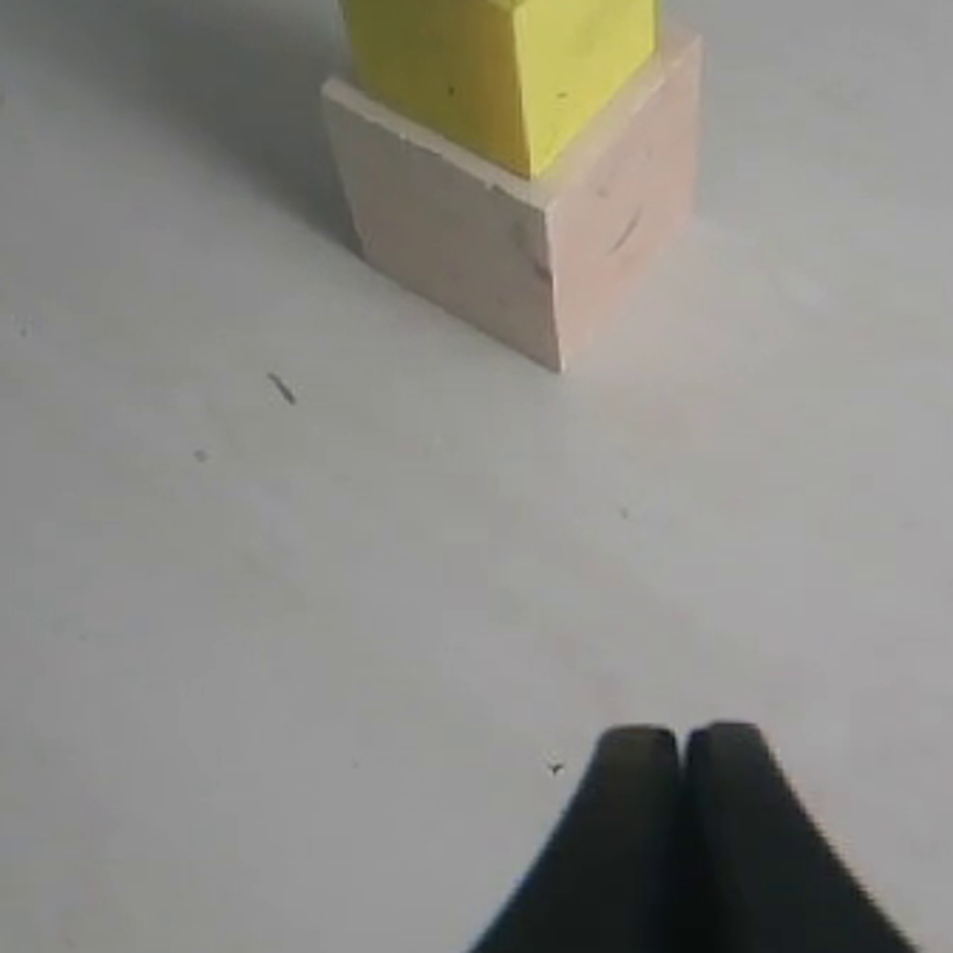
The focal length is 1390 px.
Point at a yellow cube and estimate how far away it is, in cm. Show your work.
Pixel: (509, 69)
Endpoints: (356, 54), (656, 6)
Size in the image = √((656 − 356)² + (54 − 6)²) = 304 px
True size ≈ 8.2 cm
Depth = focal length × true size ÷ size in the image = 1390 × 8.2 ÷ 304 = 37.5 cm
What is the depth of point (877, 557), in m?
0.41
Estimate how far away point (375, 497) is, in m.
0.42
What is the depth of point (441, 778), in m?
0.38
